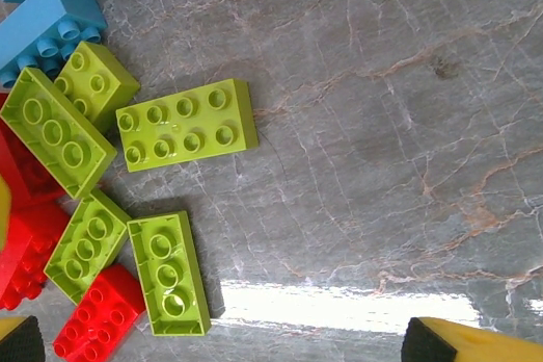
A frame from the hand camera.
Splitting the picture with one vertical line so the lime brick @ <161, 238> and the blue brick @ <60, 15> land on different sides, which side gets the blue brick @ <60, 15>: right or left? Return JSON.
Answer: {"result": "left"}
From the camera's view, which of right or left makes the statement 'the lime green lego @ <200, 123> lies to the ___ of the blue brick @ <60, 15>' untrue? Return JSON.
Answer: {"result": "left"}
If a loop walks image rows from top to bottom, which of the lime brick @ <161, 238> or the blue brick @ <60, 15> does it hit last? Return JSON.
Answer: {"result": "the lime brick"}
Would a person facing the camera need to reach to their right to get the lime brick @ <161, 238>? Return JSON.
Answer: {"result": "yes"}
